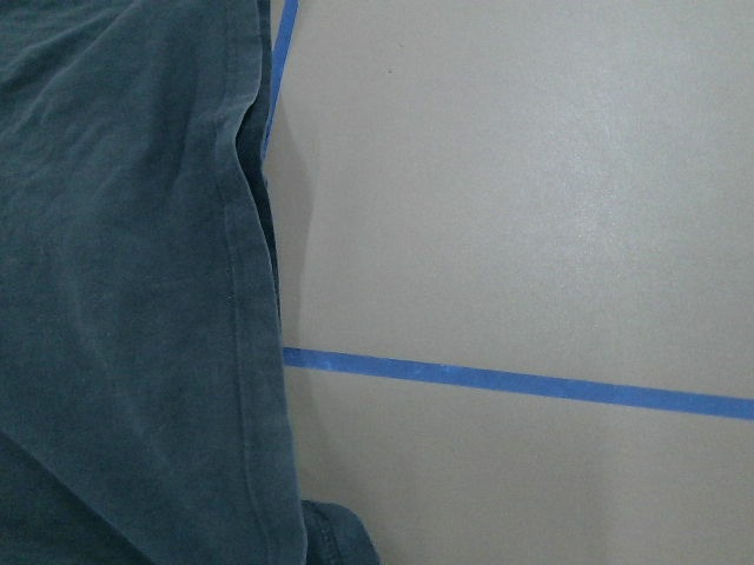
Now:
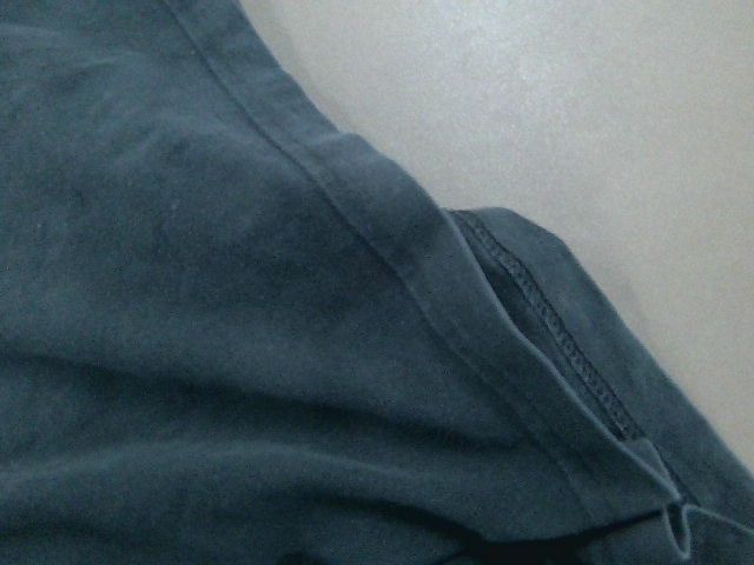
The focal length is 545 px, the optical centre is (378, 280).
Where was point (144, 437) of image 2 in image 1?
out of view
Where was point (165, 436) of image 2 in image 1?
out of view
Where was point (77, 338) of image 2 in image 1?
out of view
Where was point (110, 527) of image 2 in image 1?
out of view
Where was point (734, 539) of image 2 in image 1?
out of view
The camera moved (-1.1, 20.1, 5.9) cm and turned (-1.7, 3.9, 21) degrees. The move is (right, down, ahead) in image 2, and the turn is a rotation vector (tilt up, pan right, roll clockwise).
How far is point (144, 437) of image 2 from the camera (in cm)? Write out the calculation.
Same point in image 1: out of view, so can't triangulate
Estimated depth ≈ 17.0 cm
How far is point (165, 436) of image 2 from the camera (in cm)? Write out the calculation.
Same point in image 1: out of view, so can't triangulate
Estimated depth ≈ 16.9 cm
